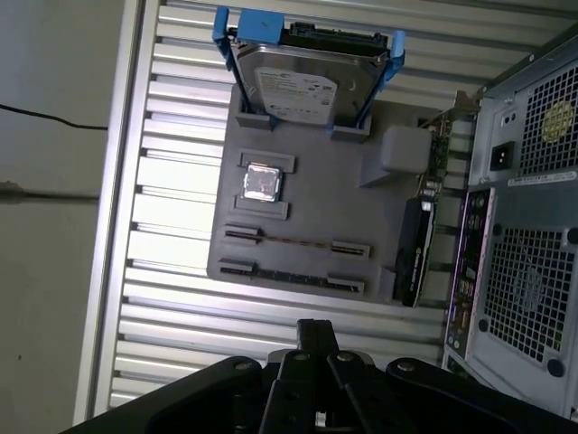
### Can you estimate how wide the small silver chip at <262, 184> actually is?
36mm

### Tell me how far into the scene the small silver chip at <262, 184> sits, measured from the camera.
353mm

